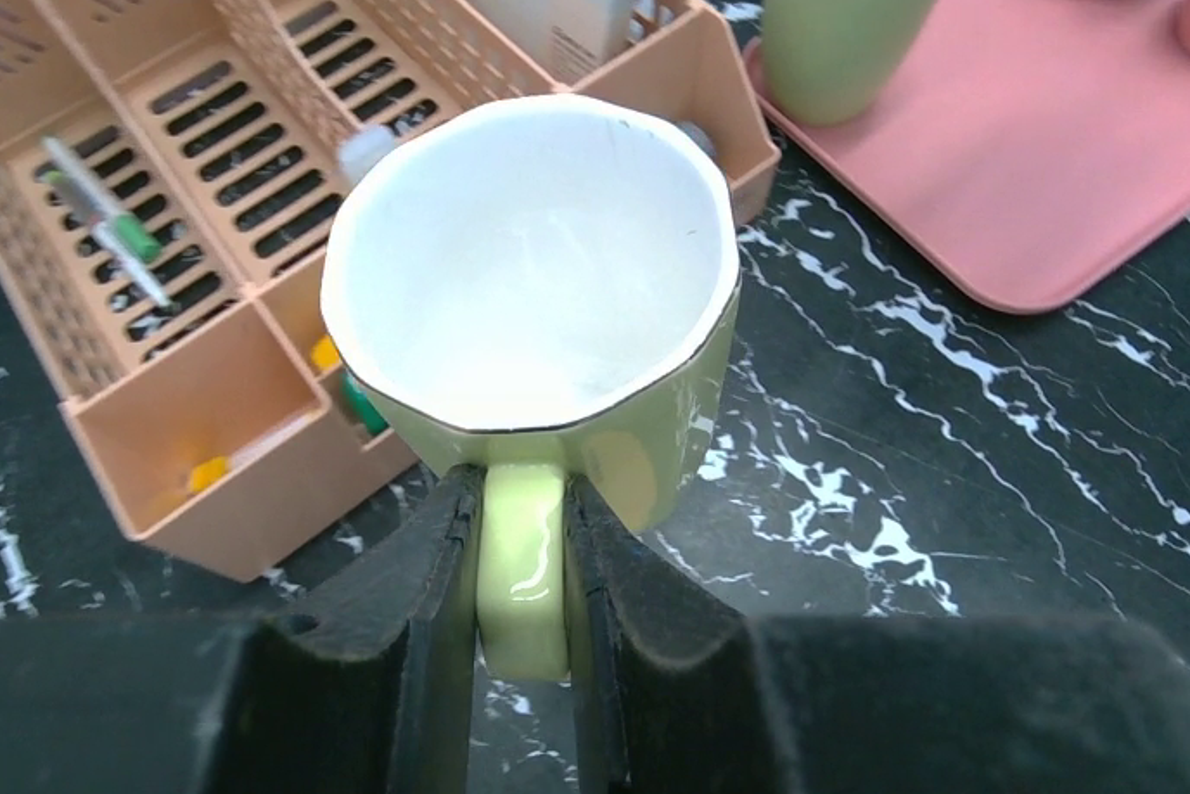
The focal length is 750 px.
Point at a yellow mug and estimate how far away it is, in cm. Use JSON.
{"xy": [533, 260], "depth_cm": 17.7}
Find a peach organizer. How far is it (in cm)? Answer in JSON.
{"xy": [203, 78], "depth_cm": 46.6}
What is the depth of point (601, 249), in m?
0.17
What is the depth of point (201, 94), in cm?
46.2
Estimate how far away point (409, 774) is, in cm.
6.2
